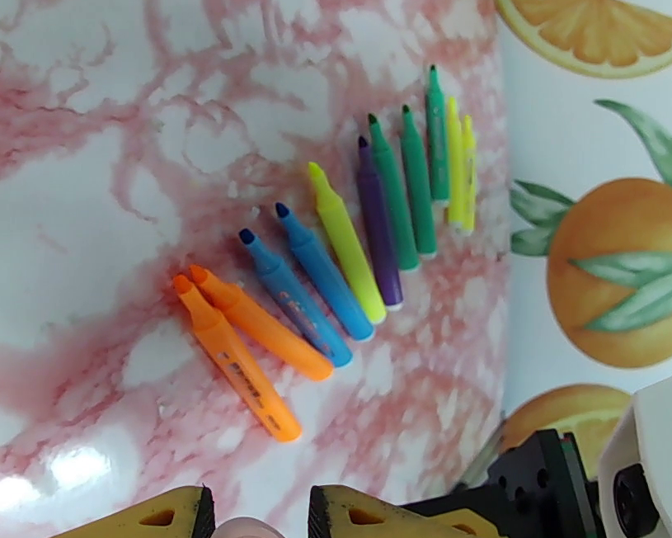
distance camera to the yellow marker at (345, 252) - 32.8 cm
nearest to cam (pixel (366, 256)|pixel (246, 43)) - Pixel (246, 43)
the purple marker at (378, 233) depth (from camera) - 36.8 cm
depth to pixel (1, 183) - 15.5 cm
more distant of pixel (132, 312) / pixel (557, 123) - Pixel (557, 123)
